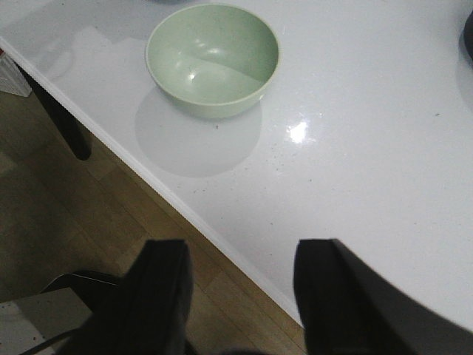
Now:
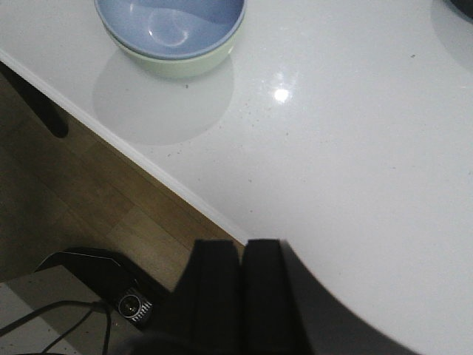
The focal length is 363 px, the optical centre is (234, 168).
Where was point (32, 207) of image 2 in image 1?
[46, 226]
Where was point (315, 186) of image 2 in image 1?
[336, 234]
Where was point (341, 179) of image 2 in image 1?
[362, 230]
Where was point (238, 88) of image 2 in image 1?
[265, 132]
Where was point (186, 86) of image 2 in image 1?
[216, 127]
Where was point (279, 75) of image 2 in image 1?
[305, 123]
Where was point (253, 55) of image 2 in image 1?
[282, 102]
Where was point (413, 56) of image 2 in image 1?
[437, 115]
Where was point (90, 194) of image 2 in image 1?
[104, 217]
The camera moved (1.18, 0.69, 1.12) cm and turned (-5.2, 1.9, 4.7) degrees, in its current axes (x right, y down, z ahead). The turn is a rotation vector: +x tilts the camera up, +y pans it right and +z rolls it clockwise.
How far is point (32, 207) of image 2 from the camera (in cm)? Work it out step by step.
In image 1: (46, 226)
Lens distortion: small
With the camera's turn undone = (46, 226) rotated by (5.2, -1.9, -4.7) degrees = (37, 209)
Shift in x = 37 − 32 = 5 px, too small to triangulate
Estimated depth ≈ 112.3 cm
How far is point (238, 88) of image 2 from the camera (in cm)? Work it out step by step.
In image 1: (265, 132)
Lens distortion: small
With the camera's turn undone = (265, 132) rotated by (5.2, -1.9, -4.7) degrees = (249, 97)
Shift in x = 249 − 238 = 11 px
Pixels from centre = 249 − 234 = 15 px
Depth = (focal length × move right − pixels from centre × move ahead) / shift = (363 × 1.18 − 15 × 1.12) / 11 = (428.34 − 16.8) / 11 = 411.54 / 11 = 37.4 cm
